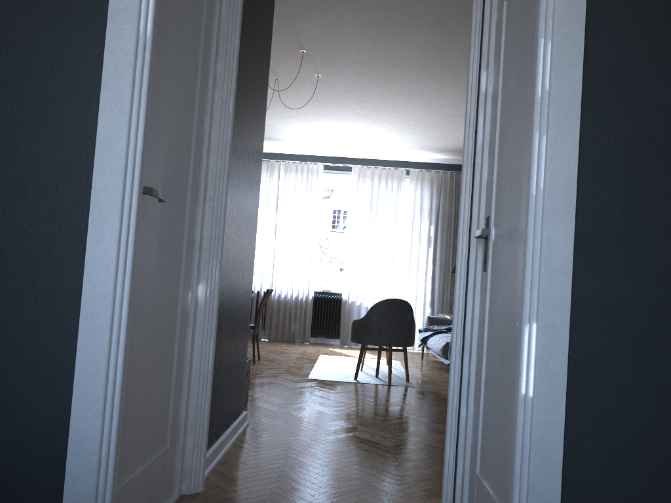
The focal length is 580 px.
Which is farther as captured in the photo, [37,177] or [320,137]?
[320,137]

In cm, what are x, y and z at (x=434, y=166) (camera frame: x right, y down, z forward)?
(156, -148, 913)

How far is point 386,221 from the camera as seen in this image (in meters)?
8.89

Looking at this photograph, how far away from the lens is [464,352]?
230cm

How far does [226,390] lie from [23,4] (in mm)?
2016

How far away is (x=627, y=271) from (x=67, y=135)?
142 cm

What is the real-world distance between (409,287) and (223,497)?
6732mm

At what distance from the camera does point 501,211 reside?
204 cm

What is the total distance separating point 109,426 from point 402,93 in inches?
214

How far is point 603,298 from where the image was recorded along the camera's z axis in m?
1.40

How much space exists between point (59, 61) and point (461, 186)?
153cm

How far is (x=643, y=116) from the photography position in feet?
4.66

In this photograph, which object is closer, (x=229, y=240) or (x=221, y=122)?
(x=221, y=122)

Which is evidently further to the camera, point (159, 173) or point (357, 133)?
point (357, 133)

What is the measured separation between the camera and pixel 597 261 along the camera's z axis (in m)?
1.41

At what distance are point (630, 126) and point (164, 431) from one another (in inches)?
70.2

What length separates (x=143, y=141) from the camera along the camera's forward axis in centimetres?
146

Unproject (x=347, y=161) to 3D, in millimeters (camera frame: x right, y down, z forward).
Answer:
(192, -1571, 9185)

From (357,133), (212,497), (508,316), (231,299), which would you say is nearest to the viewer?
(508,316)

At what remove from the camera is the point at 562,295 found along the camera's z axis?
1375 millimetres

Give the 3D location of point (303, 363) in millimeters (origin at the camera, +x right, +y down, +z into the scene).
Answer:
(-358, 1153, 6538)

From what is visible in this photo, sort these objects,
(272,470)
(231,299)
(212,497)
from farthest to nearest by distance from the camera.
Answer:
1. (231,299)
2. (272,470)
3. (212,497)

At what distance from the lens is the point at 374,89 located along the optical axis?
6.16m
